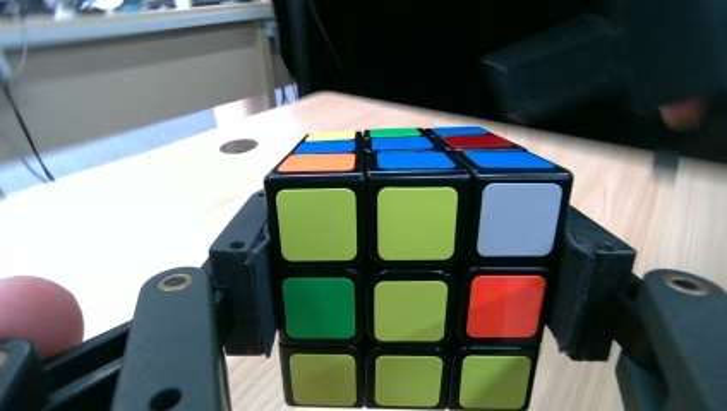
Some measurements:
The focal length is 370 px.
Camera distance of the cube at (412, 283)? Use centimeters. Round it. About 8 cm.
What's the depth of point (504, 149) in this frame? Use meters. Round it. About 0.09 m.
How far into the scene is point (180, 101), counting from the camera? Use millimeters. About 1550 mm.
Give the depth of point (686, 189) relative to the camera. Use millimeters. About 363 mm.
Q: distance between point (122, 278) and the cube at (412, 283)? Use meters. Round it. About 0.27 m.
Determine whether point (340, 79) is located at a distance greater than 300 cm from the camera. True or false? False.
